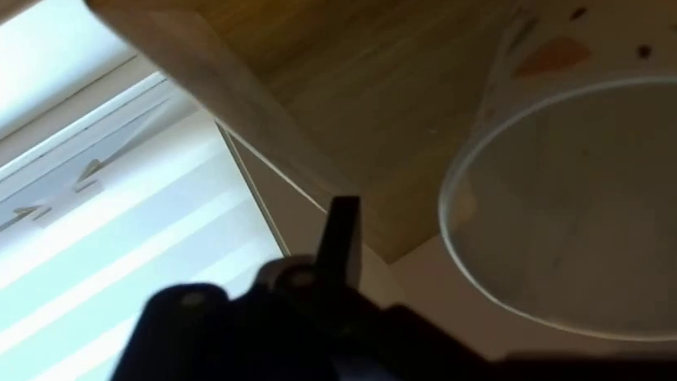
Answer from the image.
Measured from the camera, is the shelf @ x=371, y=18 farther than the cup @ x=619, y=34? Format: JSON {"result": true}
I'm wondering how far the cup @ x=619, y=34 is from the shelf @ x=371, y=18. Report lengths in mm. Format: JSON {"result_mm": 82}
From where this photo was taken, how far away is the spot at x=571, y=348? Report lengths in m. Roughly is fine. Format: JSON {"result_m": 0.37}
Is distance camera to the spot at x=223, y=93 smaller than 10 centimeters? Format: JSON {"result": false}
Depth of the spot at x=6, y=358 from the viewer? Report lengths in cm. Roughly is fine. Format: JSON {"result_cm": 55}
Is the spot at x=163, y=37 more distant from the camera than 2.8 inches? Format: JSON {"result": true}
